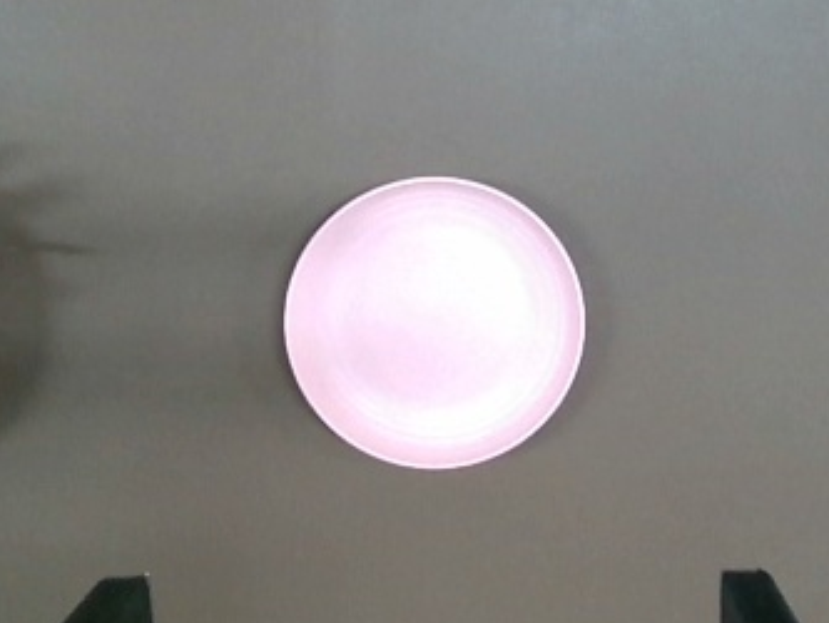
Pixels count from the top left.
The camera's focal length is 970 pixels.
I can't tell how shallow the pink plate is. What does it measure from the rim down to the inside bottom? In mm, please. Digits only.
12
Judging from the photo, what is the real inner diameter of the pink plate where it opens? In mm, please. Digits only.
179
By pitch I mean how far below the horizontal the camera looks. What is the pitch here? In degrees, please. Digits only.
77
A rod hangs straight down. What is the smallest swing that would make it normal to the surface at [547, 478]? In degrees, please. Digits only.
0
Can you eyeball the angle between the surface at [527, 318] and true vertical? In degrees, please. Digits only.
82
